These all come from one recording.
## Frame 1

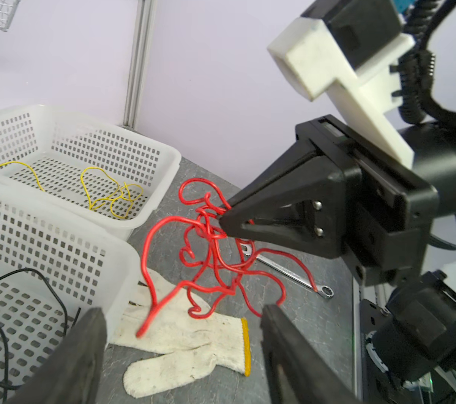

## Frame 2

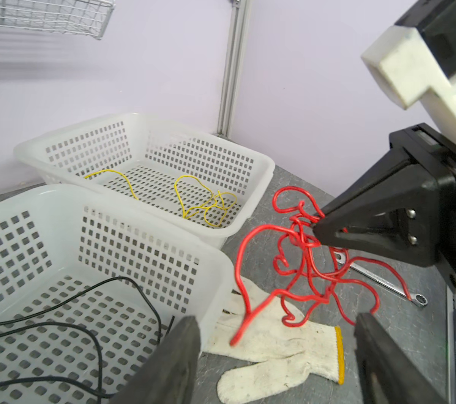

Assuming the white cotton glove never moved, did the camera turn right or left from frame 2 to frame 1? right
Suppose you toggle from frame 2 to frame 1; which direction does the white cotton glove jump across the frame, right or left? left
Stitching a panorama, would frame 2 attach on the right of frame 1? no
